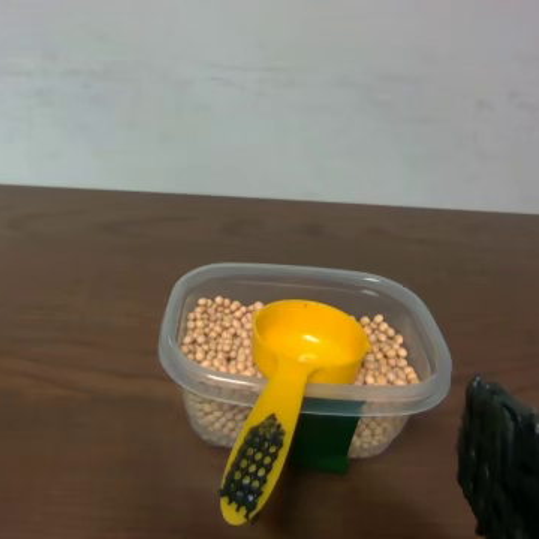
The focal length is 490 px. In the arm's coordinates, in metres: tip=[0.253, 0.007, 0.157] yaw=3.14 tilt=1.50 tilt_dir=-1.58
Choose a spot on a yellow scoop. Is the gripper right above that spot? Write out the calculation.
Yellow scoop: pixel (312, 345)
Going straight down, the gripper lands: below the picture
Error right in the picture ≈ 0.064 m
Error up in the picture ≈ 0.161 m
Picture right, in the arm's axes = (cos(yaw), sin(yaw)) = (cos(3.14), sin(3.14)) = (-1.000, 0.002)
Picture up, in the arm's axes = (-sin(yaw), cos(yaw)) = (-0.002, -1.000)
Move = error right · picture right + error up · picture up = 0.064 · (-1.000, 0.002) + 0.161 · (-0.002, -1.000) = (-0.064, -0.161) m
New position = tip + move = (0.253, 0.007) + (-0.064, -0.161) = (0.189, -0.154) m
Length of the move = √((-0.064)² + (-0.161)²) = 0.173 m
Lined up (within 0.02 m)? 0.173 ≥ 0.02, so no
